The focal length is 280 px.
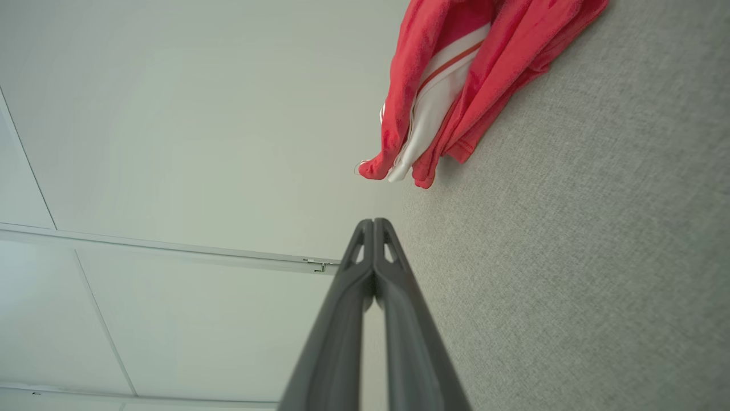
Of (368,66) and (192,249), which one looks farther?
(192,249)

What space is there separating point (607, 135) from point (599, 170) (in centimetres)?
1.6

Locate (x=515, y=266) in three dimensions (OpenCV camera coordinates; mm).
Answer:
(90, 37, 169)

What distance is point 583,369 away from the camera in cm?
12.8

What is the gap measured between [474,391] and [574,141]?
17.0cm

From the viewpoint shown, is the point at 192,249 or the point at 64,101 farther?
the point at 192,249

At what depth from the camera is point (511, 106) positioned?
188mm

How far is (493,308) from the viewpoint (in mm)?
182

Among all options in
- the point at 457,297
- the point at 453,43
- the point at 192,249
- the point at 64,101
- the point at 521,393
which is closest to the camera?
the point at 521,393

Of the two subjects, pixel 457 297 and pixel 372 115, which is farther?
pixel 372 115

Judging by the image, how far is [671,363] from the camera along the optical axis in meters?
0.099

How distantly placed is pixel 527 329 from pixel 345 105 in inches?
23.67

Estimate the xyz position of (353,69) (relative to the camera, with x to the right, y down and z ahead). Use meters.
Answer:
(-0.026, -0.296, 0.619)

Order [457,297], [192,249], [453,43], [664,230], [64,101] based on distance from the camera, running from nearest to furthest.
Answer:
1. [664,230]
2. [453,43]
3. [457,297]
4. [64,101]
5. [192,249]

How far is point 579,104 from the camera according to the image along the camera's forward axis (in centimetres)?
14.3

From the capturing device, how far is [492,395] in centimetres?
17.5

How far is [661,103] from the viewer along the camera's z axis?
0.356 feet

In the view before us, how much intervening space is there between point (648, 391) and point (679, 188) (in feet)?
0.264

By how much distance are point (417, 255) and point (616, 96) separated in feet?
0.653

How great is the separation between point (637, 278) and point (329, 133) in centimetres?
62.7

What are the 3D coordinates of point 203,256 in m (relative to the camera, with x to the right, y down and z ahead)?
(-0.436, 0.141, 0.751)

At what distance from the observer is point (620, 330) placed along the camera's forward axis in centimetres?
11.6

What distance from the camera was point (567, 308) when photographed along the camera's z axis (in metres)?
0.138
